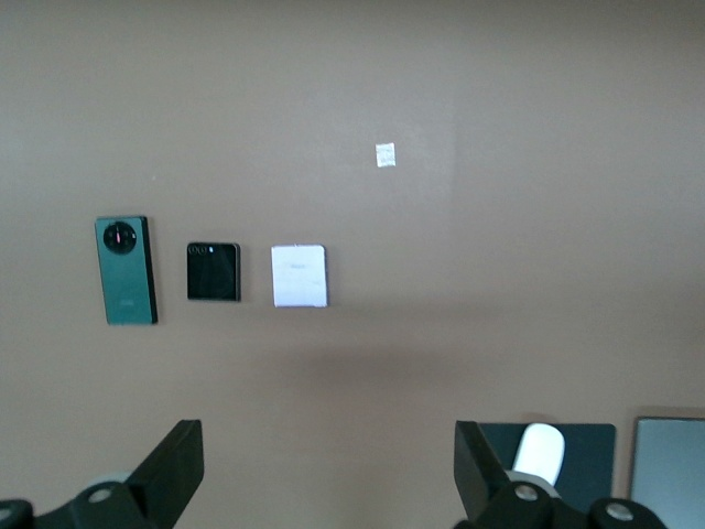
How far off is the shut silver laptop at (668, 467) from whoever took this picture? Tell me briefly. The distance from the camera to the shut silver laptop at (668, 467) is 0.615 m.
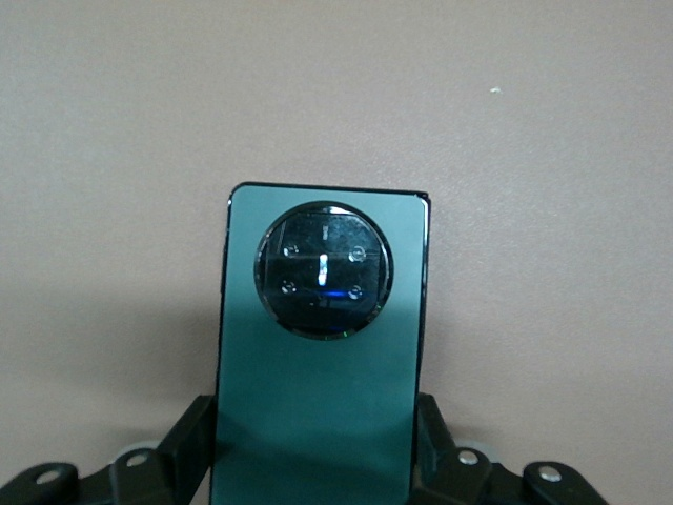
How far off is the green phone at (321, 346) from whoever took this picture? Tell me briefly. The distance from the camera to the green phone at (321, 346) is 0.138 m.
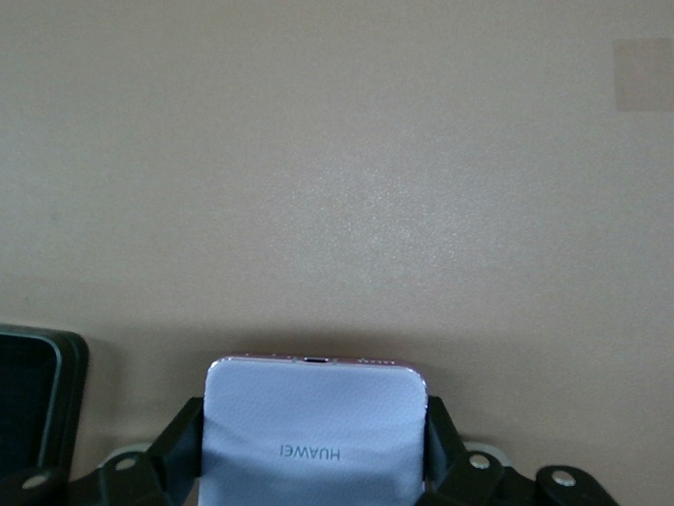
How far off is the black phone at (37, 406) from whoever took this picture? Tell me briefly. The distance from the camera to the black phone at (37, 406) is 0.138 m.
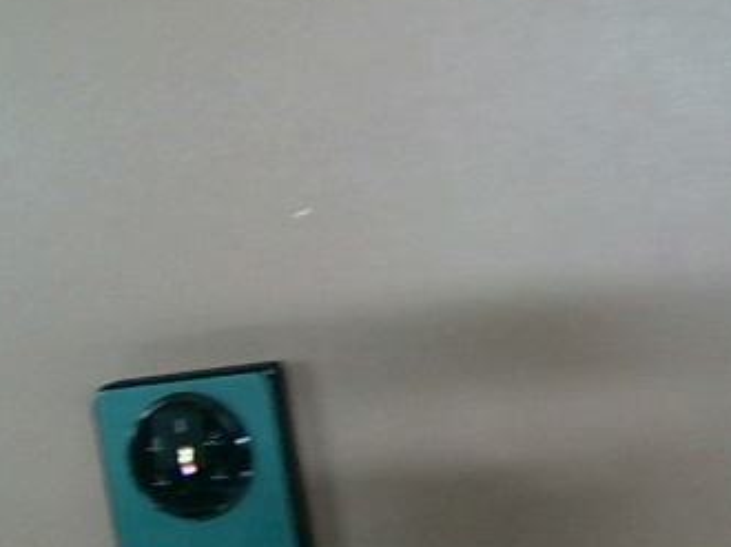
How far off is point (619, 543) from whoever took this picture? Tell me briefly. The distance from the camera to point (619, 543) is 0.298 m.
